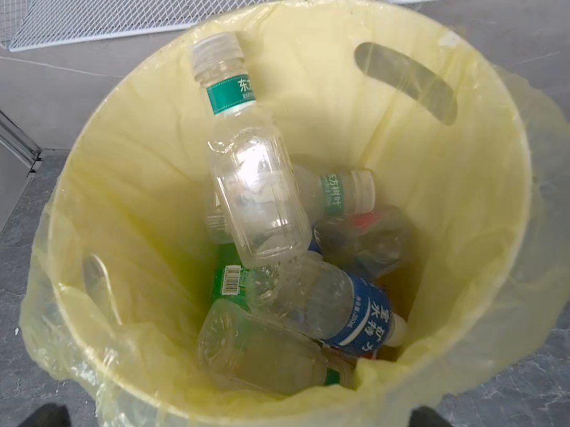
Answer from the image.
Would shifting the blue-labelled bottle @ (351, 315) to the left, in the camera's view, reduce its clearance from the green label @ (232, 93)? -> yes
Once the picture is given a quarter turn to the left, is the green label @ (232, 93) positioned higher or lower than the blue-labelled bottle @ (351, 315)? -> lower
